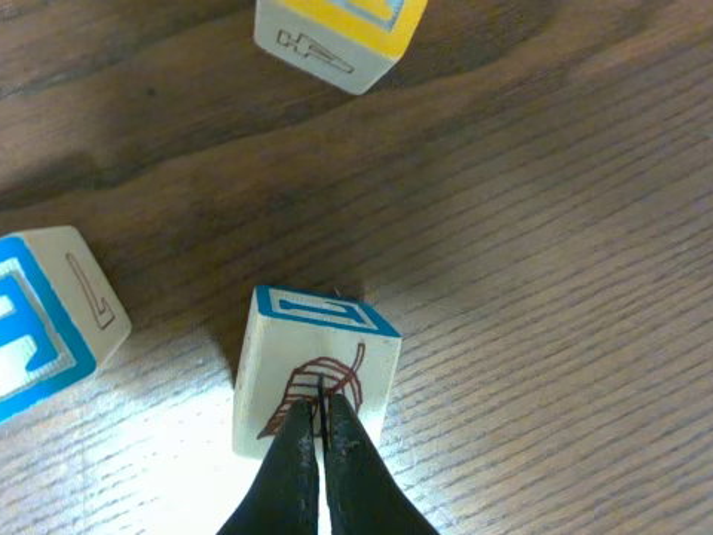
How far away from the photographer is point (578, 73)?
0.136m

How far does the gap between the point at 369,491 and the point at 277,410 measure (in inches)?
1.70

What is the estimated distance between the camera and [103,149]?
110 mm

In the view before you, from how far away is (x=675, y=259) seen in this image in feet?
0.492

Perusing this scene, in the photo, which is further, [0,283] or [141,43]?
[141,43]

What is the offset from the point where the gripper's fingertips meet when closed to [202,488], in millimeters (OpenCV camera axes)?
(-30, 25, 30)

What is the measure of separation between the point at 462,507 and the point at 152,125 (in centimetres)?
13.5

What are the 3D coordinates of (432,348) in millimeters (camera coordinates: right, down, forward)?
(20, 22, 135)

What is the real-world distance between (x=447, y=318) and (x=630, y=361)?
59 millimetres

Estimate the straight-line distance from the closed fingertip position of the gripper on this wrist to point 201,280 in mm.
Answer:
49

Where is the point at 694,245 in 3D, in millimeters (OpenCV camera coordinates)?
(98, -6, 151)

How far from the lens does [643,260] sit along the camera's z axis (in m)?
0.147

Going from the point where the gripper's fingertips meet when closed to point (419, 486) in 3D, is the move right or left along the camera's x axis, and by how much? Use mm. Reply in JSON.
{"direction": "right", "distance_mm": 28}

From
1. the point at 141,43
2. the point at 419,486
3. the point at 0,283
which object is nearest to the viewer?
the point at 0,283

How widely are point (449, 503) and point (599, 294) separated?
0.241ft

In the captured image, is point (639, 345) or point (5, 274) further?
point (639, 345)

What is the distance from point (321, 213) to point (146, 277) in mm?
47

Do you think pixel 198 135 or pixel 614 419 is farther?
pixel 614 419

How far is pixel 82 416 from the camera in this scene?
0.115 m

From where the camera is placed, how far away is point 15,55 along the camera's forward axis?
0.103 meters

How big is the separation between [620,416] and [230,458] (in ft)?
0.375

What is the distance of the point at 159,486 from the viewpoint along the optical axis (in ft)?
0.400

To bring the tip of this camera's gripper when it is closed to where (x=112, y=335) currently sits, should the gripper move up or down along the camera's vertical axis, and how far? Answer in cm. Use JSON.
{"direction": "up", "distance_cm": 2.0}

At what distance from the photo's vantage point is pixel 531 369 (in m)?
0.143

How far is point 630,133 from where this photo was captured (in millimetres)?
142

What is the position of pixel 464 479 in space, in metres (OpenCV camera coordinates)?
(0.030, 0.061, 0.142)

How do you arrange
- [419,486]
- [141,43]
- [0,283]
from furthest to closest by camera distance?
[419,486] → [141,43] → [0,283]
